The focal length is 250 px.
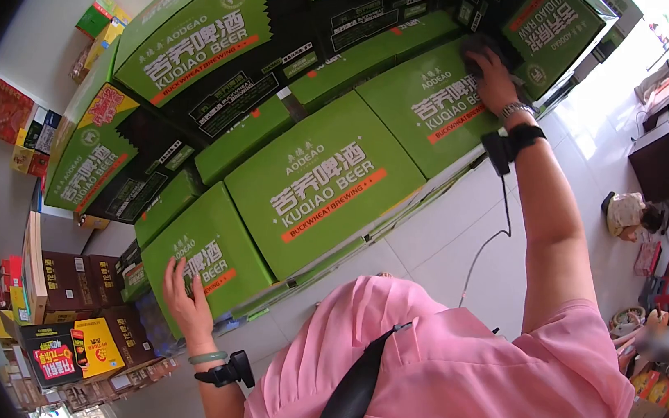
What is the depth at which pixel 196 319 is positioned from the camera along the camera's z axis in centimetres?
34.5

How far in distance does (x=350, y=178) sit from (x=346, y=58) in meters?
0.246

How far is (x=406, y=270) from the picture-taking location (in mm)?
1384

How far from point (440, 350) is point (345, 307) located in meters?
0.211

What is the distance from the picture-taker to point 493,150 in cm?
32.8

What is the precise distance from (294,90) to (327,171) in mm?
179

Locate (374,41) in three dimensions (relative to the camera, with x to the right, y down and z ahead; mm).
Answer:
(77, -342, 425)

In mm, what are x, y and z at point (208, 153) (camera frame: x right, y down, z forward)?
(-241, -107, 433)

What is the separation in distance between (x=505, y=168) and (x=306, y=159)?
1.026 feet

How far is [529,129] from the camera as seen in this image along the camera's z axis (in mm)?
274

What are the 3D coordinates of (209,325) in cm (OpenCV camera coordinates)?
(-21.6, 19.6, 35.9)

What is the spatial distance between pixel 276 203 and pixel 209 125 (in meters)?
0.192

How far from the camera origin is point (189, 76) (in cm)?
28.6

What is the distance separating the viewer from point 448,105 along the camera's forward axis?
1.253 feet

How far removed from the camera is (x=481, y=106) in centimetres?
37.2

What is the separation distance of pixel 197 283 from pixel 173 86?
0.323m

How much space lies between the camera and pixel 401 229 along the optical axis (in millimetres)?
1321

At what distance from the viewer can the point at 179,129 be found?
1.172 feet
